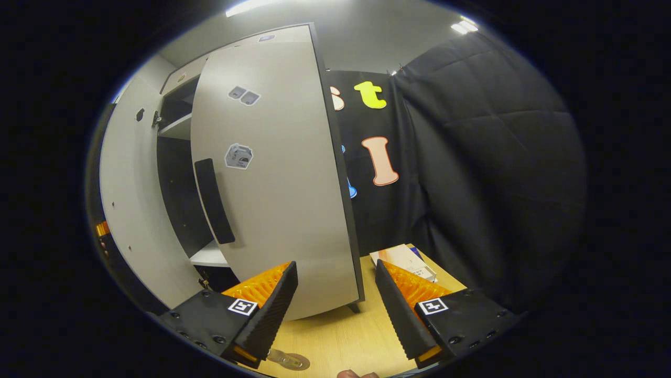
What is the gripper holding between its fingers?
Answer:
Nothing
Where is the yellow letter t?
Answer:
On the black curtain
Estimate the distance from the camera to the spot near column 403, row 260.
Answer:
55.8 cm from the camera.
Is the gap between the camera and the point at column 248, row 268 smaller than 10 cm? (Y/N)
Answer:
N
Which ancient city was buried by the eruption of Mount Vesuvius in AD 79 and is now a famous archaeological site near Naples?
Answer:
The city was Pompeii.
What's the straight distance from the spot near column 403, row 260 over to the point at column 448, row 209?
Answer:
Somewhere around 44.0 cm.
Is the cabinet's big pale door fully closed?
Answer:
No
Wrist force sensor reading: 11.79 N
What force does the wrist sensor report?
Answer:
The wrist sensor reports a force of 11.79 N.
